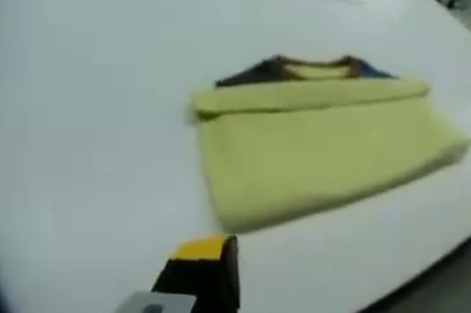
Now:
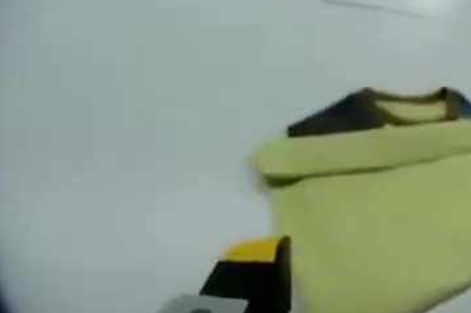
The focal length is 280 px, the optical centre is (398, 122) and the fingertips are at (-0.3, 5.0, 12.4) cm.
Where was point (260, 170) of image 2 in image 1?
[193, 108]
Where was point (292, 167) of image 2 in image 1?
[215, 106]
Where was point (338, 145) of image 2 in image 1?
[251, 93]
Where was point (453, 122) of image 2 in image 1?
[352, 80]
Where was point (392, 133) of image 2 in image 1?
[295, 85]
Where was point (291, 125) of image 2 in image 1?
[219, 80]
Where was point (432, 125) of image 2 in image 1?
[332, 81]
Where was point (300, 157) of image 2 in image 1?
[222, 100]
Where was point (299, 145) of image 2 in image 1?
[222, 92]
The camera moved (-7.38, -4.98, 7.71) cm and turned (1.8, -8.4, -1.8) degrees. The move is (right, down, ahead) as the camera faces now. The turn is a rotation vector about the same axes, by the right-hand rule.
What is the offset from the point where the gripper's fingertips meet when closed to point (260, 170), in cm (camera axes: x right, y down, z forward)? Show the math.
Same point in image 1: (193, 108)
Lens distortion: too large to triangulate
Depth by eye ≈ 20.3 cm
Right of the camera ≈ -11.2 cm
Down from the camera ≈ 3.9 cm
Offset = (right, down, depth) - fingertips = (-11.2, 3.9, 20.3) - (-0.3, 5.0, 12.4) = (-10.9, -1.1, 7.9) cm
Would the fingertips close on that exact spot? no
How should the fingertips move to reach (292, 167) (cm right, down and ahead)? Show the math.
Same point in image 1: (215, 106)
Lens distortion: too large to triangulate
Depth by eye ≈ 20.7 cm
Right of the camera ≈ -8.4 cm
Down from the camera ≈ 3.6 cm
Offset = (right, down, depth) - fingertips = (-8.4, 3.6, 20.7) - (-0.3, 5.0, 12.4) = (-8.1, -1.4, 8.3) cm
Would the fingertips close on that exact spot? no
